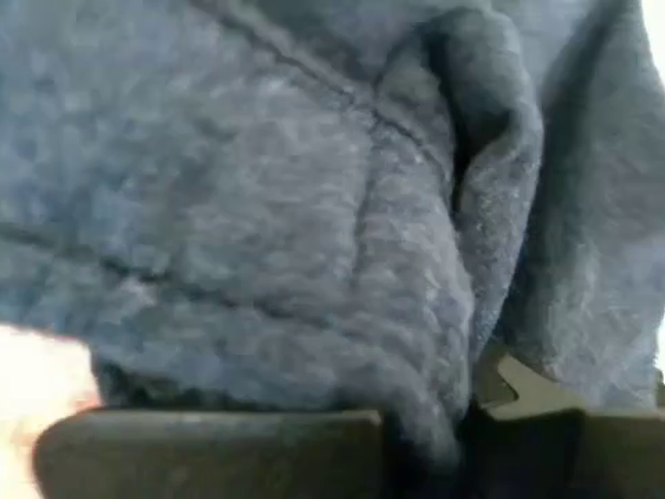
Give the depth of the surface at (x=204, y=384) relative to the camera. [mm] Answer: 64 millimetres
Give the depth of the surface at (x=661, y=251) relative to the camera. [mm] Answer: 130 millimetres
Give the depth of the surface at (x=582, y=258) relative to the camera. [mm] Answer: 126 millimetres
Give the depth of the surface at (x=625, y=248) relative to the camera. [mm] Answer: 130 millimetres
